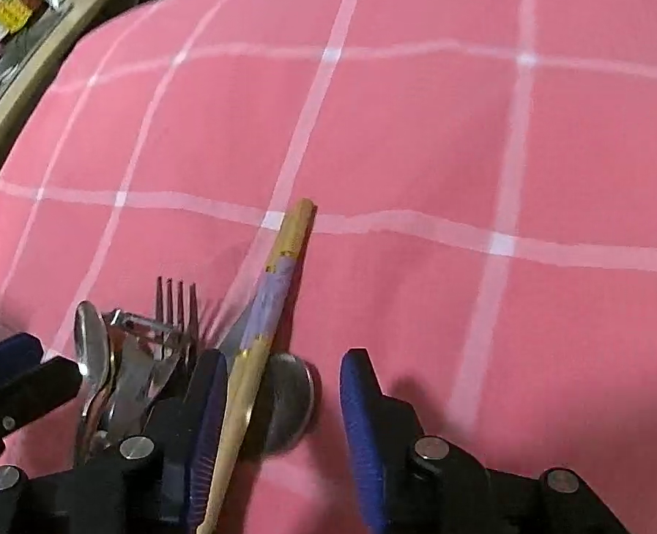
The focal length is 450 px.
The chopsticks at (268, 311) appear at a camera distance of 17.3 cm.
The round spoon bowl at (294, 399) appears at a camera distance of 15.7 cm.
The spot at (231, 433) appears at a camera distance of 15.1 cm.
The spot at (438, 516) appears at a camera distance of 6.1 cm.
The spot at (39, 87) appears at a camera distance of 48.7 cm.
The spot at (173, 491) appears at a camera distance of 6.8 cm.
The depth at the spot at (403, 66) is 20.8 cm.
